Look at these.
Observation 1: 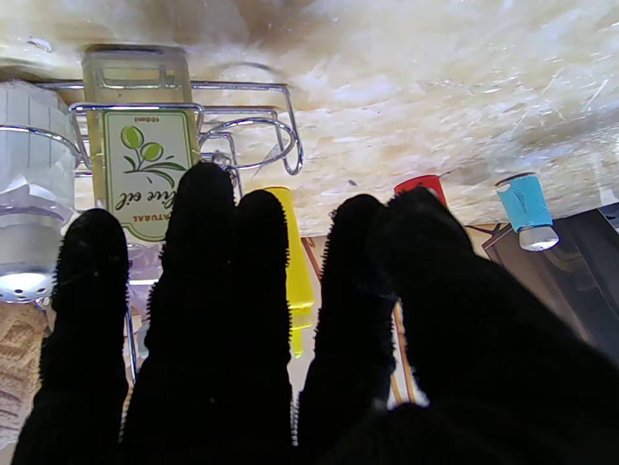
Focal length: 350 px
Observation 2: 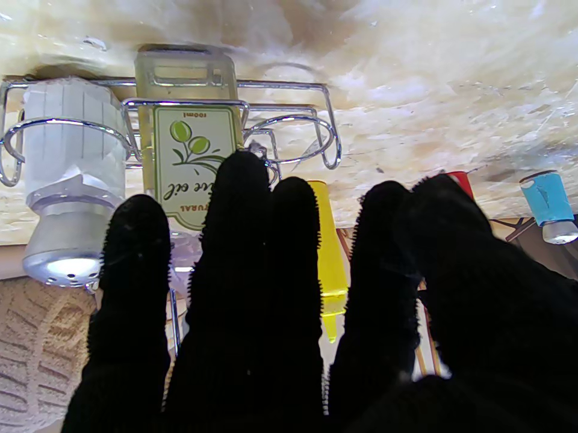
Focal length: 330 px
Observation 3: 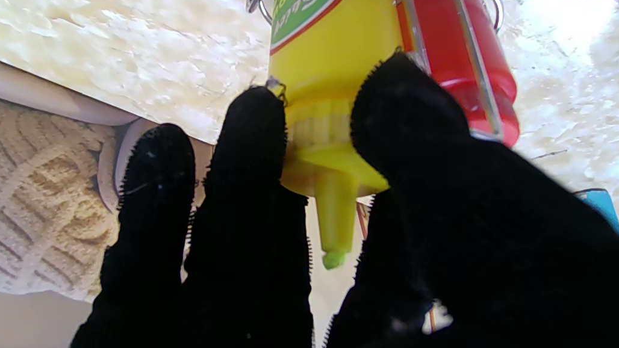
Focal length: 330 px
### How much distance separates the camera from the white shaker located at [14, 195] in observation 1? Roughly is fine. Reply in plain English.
The depth is 122 mm.

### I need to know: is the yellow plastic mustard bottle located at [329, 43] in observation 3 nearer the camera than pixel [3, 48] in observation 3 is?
Yes

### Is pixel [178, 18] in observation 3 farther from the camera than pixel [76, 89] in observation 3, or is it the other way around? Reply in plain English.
Pixel [76, 89] in observation 3 is deeper.

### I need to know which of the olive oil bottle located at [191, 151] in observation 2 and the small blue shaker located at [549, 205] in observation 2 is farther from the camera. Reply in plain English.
The small blue shaker, it's more distant.

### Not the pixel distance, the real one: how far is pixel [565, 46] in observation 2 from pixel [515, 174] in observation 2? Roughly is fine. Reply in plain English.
Estimated: 273 mm.

